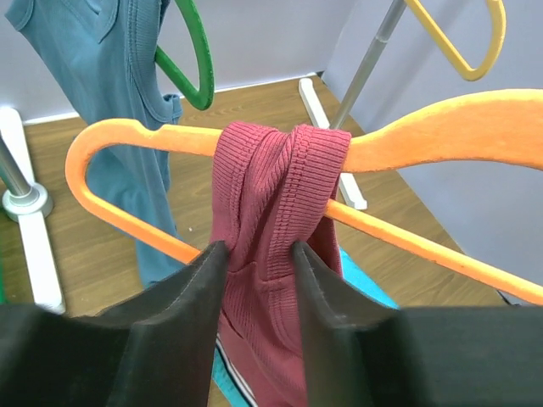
How far is the spot at pixel x=361, y=282 from the spot at pixel x=52, y=190?
(A) 20.4 inches
(B) 11.3 inches
Answer: A
Who's closer to the camera, the spot at pixel x=390, y=232 or the spot at pixel x=52, y=190?
(A) the spot at pixel x=52, y=190
(B) the spot at pixel x=390, y=232
Answer: B
Give me the depth of the spot at pixel x=301, y=85.
(A) 44.6 inches
(B) 62.5 inches
(C) 87.7 inches
(D) 31.8 inches
Answer: D
Please tell me the depth of the spot at pixel x=361, y=282 as seen from the camera.
(A) 2.1 inches
(B) 4.6 inches
(C) 9.9 inches
(D) 21.4 inches
Answer: D
Can you measure the spot at pixel x=414, y=362 to the spot at pixel x=390, y=232?
(A) 2.1 inches
(B) 8.1 inches
(C) 4.1 inches
Answer: C
What's the depth to the spot at pixel x=228, y=264?
(A) 3.4 inches
(B) 2.0 inches
(C) 9.6 inches
(D) 5.7 inches
Answer: D
